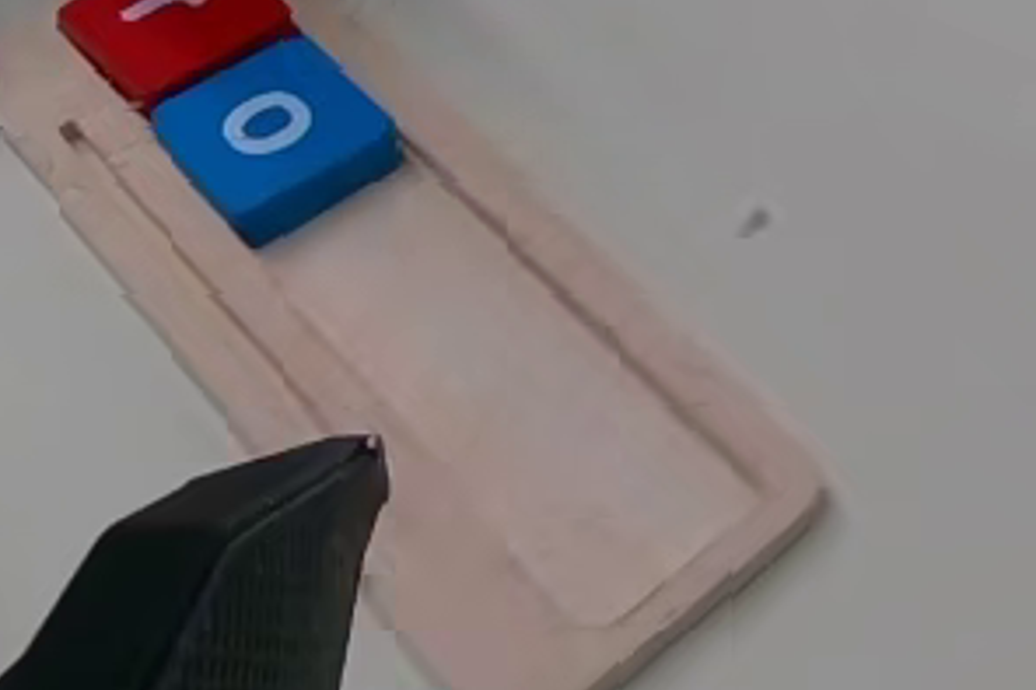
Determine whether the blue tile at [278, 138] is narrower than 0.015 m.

No.

